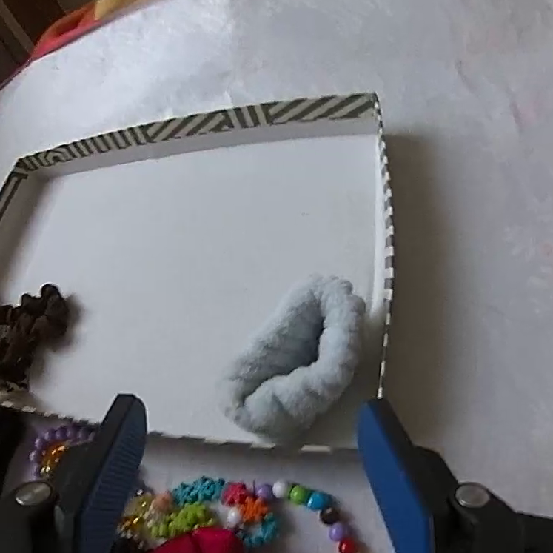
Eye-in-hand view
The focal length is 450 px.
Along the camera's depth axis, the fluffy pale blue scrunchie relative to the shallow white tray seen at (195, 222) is closer.
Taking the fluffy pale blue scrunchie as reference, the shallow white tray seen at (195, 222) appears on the left side in the photo.
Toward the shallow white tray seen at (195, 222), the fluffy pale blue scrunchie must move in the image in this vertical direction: up.
